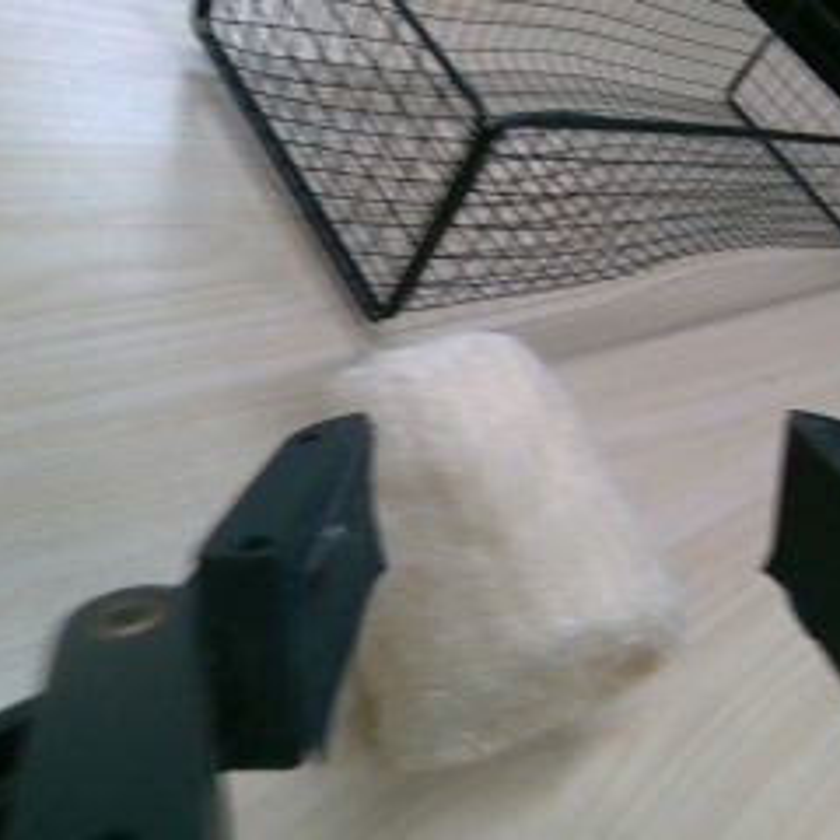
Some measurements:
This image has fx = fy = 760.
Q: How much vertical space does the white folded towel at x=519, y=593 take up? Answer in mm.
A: 65 mm
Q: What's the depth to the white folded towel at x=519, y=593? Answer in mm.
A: 132 mm
